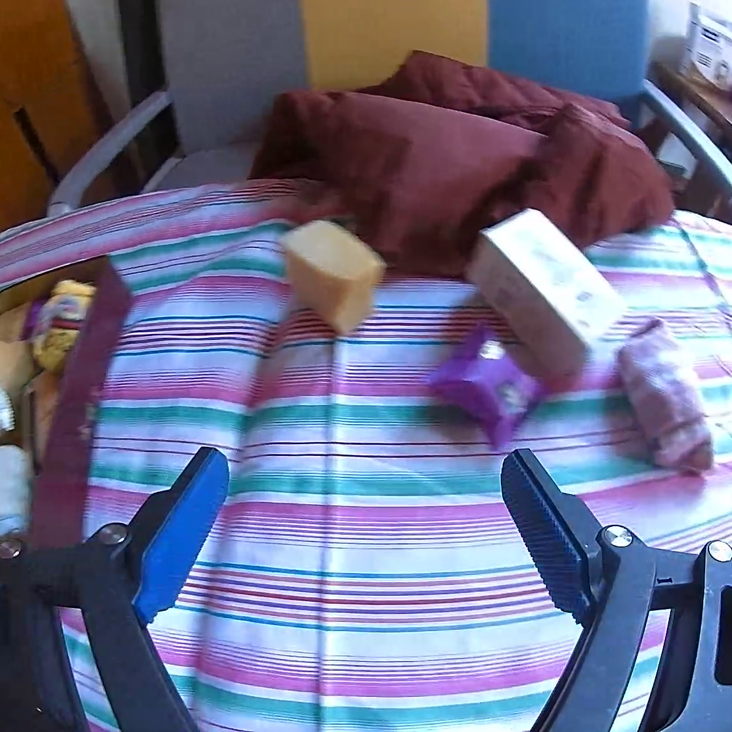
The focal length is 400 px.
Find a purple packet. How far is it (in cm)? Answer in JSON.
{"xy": [487, 394], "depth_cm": 21.7}
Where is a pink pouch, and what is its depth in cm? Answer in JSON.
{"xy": [666, 400], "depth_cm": 19.3}
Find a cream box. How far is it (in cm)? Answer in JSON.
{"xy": [546, 286], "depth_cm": 22.5}
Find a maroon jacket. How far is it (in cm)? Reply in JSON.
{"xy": [458, 159], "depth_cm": 28.7}
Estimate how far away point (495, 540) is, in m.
0.194
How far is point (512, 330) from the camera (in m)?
0.272
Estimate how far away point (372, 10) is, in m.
0.609
